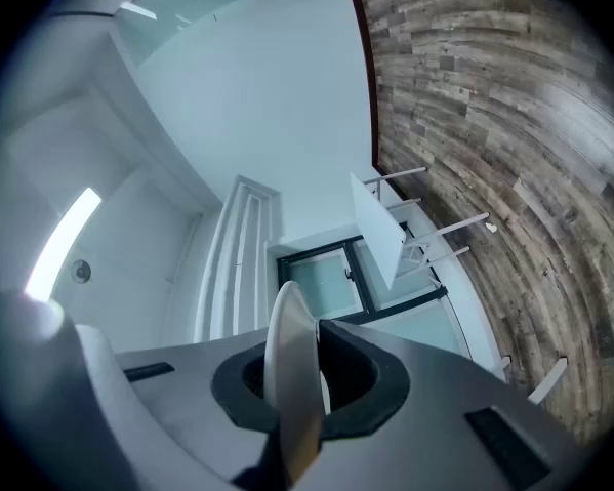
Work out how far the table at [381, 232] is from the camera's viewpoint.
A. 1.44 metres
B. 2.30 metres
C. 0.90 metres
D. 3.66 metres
C. 0.90 metres
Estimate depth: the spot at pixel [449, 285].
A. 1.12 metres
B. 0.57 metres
A. 1.12 metres
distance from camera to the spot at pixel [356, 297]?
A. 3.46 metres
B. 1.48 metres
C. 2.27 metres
B. 1.48 metres
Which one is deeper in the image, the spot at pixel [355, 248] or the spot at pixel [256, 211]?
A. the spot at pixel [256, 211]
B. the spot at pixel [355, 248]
A. the spot at pixel [256, 211]
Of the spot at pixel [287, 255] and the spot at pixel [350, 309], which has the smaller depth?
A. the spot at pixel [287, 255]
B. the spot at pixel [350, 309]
B. the spot at pixel [350, 309]
